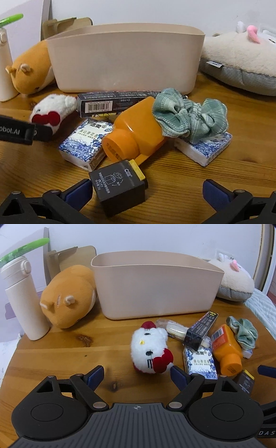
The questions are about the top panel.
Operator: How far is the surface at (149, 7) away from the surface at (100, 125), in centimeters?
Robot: 49.6 centimeters
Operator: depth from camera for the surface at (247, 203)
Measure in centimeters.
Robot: 6.5 centimeters
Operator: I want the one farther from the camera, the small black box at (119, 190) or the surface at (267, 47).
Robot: the surface at (267, 47)
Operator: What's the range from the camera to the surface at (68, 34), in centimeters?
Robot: 37.8 centimeters
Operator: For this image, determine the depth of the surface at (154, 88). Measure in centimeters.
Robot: 30.6 centimeters
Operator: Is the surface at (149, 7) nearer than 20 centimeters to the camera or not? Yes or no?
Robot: no
